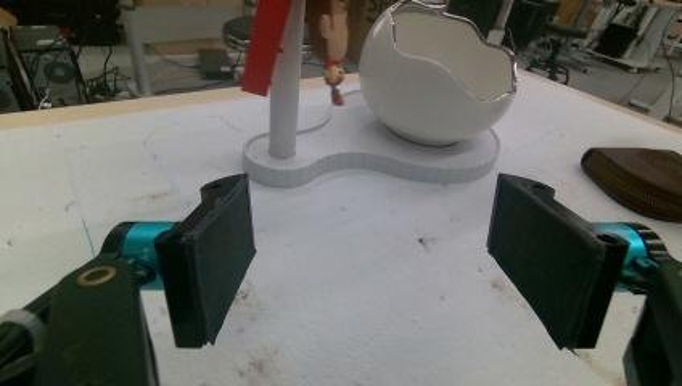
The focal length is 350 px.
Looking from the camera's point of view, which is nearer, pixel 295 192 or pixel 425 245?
pixel 425 245

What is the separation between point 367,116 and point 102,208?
0.765 ft

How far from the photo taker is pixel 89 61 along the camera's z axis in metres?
1.884

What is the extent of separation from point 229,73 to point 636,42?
3.510 meters

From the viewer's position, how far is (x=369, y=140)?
30.3 cm

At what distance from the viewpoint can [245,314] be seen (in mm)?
170

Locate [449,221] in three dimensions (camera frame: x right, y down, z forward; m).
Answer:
(0.078, 0.020, 0.253)

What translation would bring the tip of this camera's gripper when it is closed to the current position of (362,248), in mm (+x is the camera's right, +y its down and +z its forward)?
(4, 27, 104)

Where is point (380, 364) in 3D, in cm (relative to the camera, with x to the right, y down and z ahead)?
(1.8, 7.9, 16.0)

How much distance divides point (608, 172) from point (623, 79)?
3713 millimetres

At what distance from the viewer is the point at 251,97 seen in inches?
14.86

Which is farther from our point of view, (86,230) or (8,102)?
(8,102)

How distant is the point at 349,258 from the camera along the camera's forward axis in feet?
0.690

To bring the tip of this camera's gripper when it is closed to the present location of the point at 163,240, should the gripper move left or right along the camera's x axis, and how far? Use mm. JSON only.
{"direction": "left", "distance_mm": 44}

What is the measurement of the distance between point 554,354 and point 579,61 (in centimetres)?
384.7

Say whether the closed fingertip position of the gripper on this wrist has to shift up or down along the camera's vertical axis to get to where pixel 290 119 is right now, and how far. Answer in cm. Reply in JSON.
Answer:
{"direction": "up", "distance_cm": 6.0}

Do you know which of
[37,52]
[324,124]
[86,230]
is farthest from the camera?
[37,52]

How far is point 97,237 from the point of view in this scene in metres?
0.195

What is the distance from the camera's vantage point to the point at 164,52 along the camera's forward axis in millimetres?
2125

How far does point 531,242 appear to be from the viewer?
86mm

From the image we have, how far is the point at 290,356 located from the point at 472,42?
312 millimetres

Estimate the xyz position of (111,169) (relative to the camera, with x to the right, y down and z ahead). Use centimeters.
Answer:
(-16.3, -1.7, 24.6)

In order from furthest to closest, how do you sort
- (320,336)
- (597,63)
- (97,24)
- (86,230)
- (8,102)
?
1. (597,63)
2. (97,24)
3. (8,102)
4. (86,230)
5. (320,336)

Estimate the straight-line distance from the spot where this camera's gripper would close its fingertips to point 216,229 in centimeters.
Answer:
5.2

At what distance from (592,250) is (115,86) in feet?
6.671

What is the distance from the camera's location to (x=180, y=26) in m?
1.891
